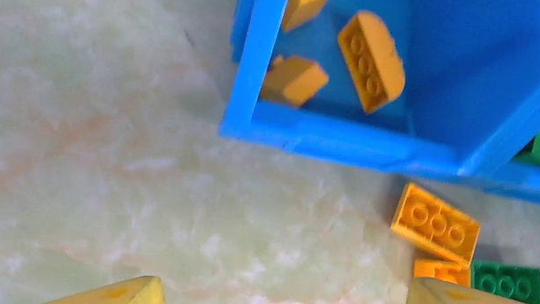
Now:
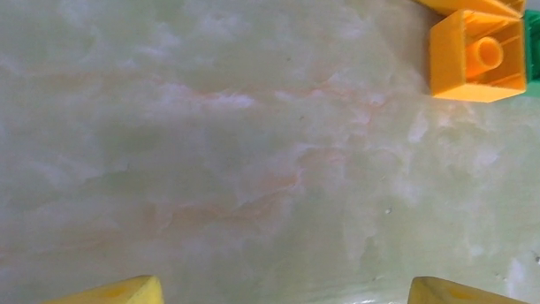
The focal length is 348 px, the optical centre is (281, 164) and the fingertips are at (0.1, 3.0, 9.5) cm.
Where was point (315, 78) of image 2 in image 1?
[342, 291]
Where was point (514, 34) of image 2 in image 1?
[465, 275]
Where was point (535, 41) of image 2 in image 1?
[478, 279]
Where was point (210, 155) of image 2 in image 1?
out of view
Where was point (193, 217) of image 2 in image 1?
out of view
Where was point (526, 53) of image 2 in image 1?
[471, 285]
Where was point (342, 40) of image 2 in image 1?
[360, 265]
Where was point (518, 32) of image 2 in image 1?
[467, 273]
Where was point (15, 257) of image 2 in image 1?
out of view
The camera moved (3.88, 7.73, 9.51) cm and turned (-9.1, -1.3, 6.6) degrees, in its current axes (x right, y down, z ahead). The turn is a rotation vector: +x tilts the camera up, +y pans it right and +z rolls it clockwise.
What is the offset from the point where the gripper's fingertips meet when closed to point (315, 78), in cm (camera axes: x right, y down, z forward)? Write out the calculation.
Same point in image 1: (342, 291)
Lens distortion: small
With the camera's turn undone = (342, 291) rotated by (9.1, 1.3, -6.6) degrees = (358, 224)
Parallax in y = 224 - 78 = 146 px
Pixels from centre = 224 - 164 = 60 px
Depth = (focal length * move down - pixels from centre * move ahead) / parallax = (348 * 7.73 - 60 * 9.51) / 146 = (2690.04 - 570.6) / 146 = 2119.44 / 146 = 14.5 cm
Right of the camera = (x - centre x) * depth / focal length = (315 - 281) * 14.5 / 348 = 1.4 cm
Down from the camera = (y - centre y) * depth / focal length = (78 - 164) * 14.5 / 348 = -3.6 cm
From the fingertips = (right, down, depth) - fingertips = (1.4, -3.6, 14.5) - (0.1, 3.0, 9.5) = (1.3, -6.6, 5.0) cm
If I closed now, would that point be between the fingertips? no
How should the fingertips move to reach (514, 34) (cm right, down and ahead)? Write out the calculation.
Same point in image 1: (465, 275)
Lens distortion: small
With the camera's turn undone = (465, 275) rotated by (9.1, 1.3, -6.6) degrees = (477, 196)
Parallax in y = 196 - 34 = 162 px
Pixels from centre = 196 - 164 = 32 px
Depth = (focal length * move down - pixels from centre * move ahead) / parallax = (348 * 7.73 - 32 * 9.51) / 162 = (2690.04 - 304.32) / 162 = 2385.72 / 162 = 14.7 cm
Right of the camera ≈ 10.0 cm
Down from the camera ≈ -5.6 cm
From the fingertips = (right, down, depth) - fingertips = (10.0, -5.6, 14.7) - (0.1, 3.0, 9.5) = (9.9, -8.6, 5.2) cm
If I closed now, would that point be between the fingertips? no
